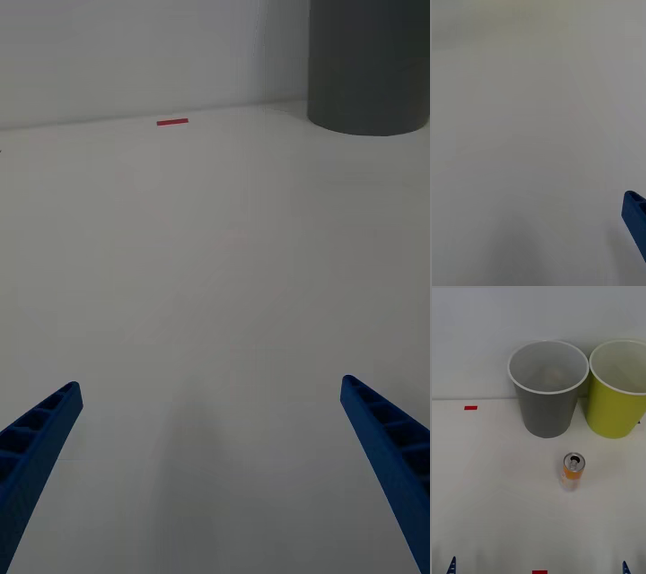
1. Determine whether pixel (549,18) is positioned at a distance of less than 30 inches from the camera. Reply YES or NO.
YES
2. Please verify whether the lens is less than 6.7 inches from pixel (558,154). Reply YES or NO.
NO
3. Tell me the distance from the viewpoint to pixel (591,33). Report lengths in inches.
12.8 inches
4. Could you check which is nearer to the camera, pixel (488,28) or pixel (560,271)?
pixel (560,271)
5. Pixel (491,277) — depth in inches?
6.6 inches
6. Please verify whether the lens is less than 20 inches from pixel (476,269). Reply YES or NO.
YES
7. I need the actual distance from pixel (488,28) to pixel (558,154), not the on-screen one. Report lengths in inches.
6.9 inches
